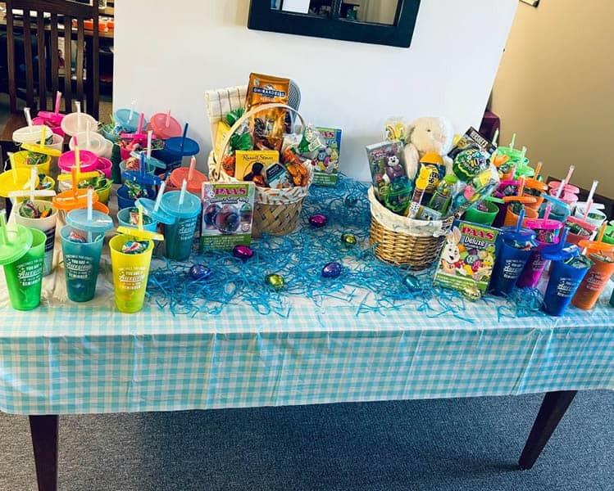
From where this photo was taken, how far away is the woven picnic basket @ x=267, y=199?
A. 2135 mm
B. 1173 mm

A

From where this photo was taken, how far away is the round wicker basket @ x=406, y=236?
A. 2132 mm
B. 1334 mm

A

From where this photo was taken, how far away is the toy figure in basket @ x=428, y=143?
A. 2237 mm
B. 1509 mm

A

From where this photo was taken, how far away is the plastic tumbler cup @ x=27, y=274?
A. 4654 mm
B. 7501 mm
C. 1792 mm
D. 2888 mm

C

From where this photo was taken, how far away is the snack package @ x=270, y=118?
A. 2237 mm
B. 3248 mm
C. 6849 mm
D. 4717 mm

A

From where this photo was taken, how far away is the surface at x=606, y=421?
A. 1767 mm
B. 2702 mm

B

